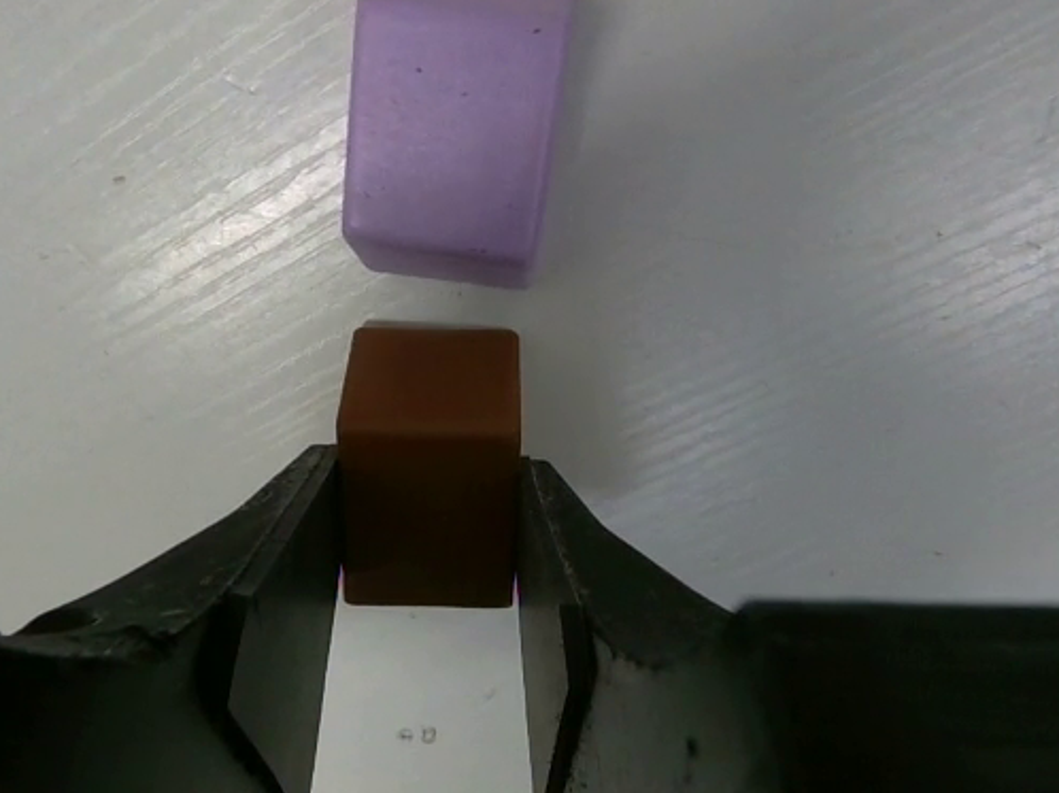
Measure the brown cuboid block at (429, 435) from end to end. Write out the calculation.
Actual span ≈ 4.8 cm
Edges: (425, 603), (432, 327)
Span in pixels = sqrt((432 - 425)^2 + (603 - 327)^2) = 276 px
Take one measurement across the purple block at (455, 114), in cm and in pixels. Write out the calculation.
Actual span ≈ 2.9 cm
Edges: (352, 102), (554, 127)
Span in pixels = sqrt((554 - 352)^2 + (127 - 102)^2) = 204 px
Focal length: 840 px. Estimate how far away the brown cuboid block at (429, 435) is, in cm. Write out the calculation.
Distance from the camera = focal length * actual span / span in pixels = 840 * 4.8 / 276 = 14.6 cm
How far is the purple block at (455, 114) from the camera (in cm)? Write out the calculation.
Distance from the camera = focal length * actual span / span in pixels = 840 * 2.9 / 204 = 11.9 cm
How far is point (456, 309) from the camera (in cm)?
15.1
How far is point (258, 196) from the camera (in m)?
0.147
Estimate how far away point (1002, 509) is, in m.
0.155
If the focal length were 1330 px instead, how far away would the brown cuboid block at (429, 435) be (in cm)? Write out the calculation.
Distance from the camera = focal length * actual span / span in pixels = 1330 * 4.8 / 276 = 23.1 cm
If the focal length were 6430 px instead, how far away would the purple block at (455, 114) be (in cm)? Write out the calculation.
Distance from the camera = focal length * actual span / span in pixels = 6430 * 2.9 / 204 = 91.4 cm
